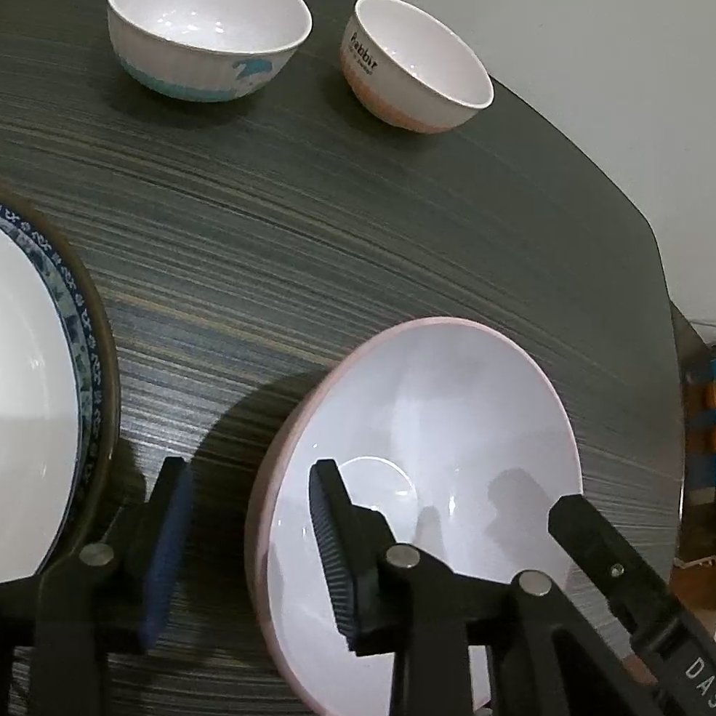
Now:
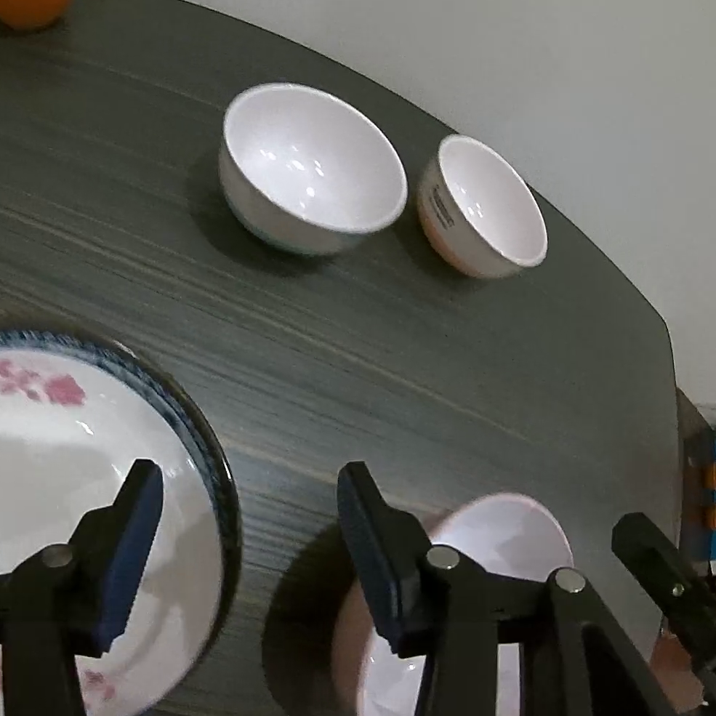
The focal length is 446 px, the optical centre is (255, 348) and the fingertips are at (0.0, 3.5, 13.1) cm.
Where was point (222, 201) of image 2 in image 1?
[124, 68]
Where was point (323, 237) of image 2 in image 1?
[219, 71]
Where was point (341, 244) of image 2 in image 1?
[244, 82]
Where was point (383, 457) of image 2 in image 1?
[314, 313]
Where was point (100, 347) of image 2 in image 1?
out of view
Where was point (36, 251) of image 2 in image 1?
out of view
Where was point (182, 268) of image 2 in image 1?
[80, 130]
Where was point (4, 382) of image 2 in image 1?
out of view
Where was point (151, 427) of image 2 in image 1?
[18, 271]
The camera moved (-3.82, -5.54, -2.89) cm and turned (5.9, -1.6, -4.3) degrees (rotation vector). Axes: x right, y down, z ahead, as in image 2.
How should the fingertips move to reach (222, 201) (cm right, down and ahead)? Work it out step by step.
In image 1: (124, 68)
Lens distortion: too large to triangulate
Depth: about 26.6 cm
Right of the camera: about -2.1 cm
Down from the camera: about -9.2 cm
Offset = (right, down, depth) - fingertips = (-2.1, -9.2, 26.6) - (0.0, 3.5, 13.1) = (-2.1, -12.7, 13.5) cm
Between the fingers? no
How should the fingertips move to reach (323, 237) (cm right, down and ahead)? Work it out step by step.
In image 1: (219, 71)
Lens distortion: too large to triangulate
Depth: about 22.1 cm
Right of the camera: about 3.5 cm
Down from the camera: about -5.7 cm
Offset = (right, down, depth) - fingertips = (3.5, -5.7, 22.1) - (0.0, 3.5, 13.1) = (3.5, -9.2, 9.0) cm
Between the fingers? no
